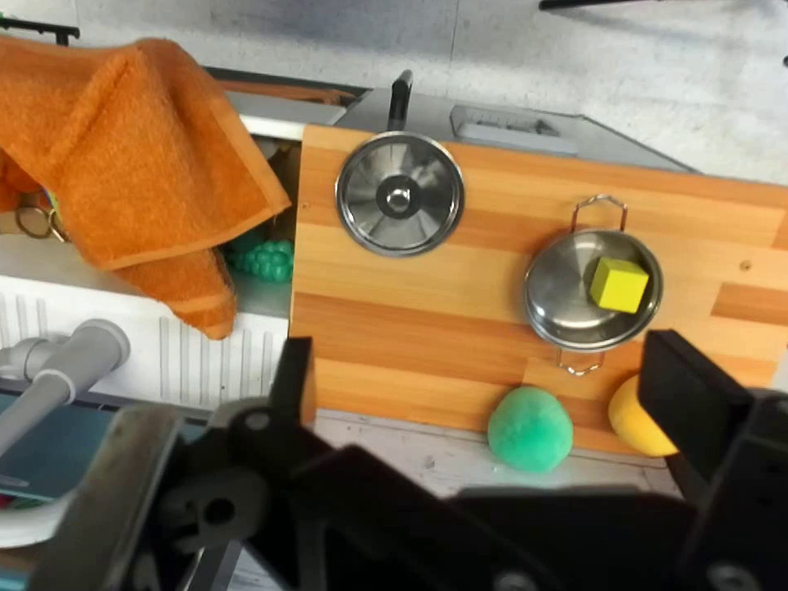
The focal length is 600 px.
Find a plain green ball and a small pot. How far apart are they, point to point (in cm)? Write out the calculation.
Plain green ball: pixel (530, 428), depth ~ 53.2 cm
Small pot: pixel (574, 313), depth ~ 51.7 cm
Gap in the image plane ~ 10.8 cm
Depth gap = 53.2 - 51.7 = 1.5 cm
Total distance = sqrt(gap in the image plane**2 + depth gap**2) = sqrt(10.8**2 + 1.5**2) = 10.9 cm
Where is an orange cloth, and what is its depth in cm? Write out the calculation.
Pixel: (131, 165)
Edge pixels: (63, 220), (225, 96)
Size in pixels = sqrt((225 - 63)**2 + (220 - 96)**2) = 204 px
True size ~ 15.3 cm
Depth = focal length * true size / size in pixels = 600 * 15.3 / 204 = 45.0 cm
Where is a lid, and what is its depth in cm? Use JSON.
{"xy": [400, 195], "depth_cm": 49.1}
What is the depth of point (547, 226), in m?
0.50
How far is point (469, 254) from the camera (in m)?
0.52
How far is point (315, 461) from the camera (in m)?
0.09
